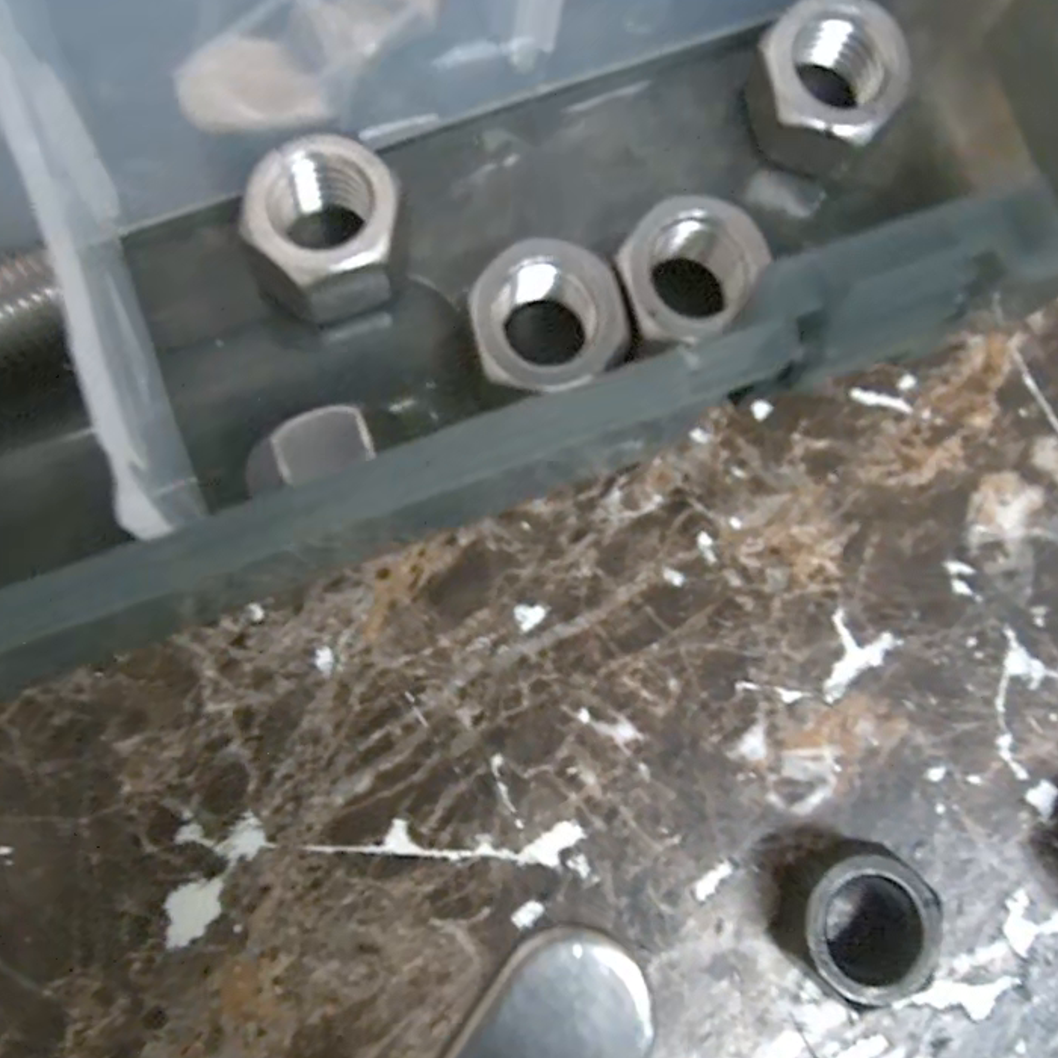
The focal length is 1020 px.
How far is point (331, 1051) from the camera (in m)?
0.155
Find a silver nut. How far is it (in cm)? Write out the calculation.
Location: (824, 80)
Opposite edges: (771, 27), (876, 138)
Apparent span = √((876 - 771)² + (138 - 27)²) = 153 px
Physical span ≈ 2.4 cm
Depth = focal length × physical span / apparent span = 1020 × 2.4 / 153 = 16.0 cm
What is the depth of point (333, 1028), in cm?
15.5
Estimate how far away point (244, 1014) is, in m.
0.155
